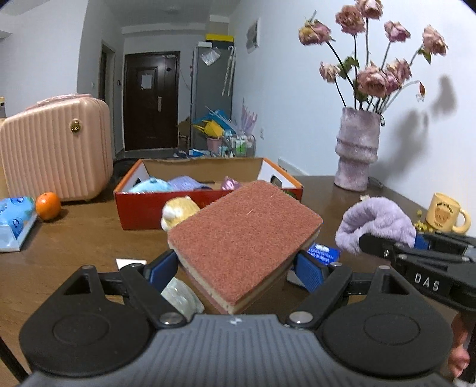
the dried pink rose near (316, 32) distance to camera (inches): 12.6
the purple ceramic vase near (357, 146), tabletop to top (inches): 8.7
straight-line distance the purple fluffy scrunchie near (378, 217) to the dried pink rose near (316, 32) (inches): 14.5
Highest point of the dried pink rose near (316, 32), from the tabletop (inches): 15.4
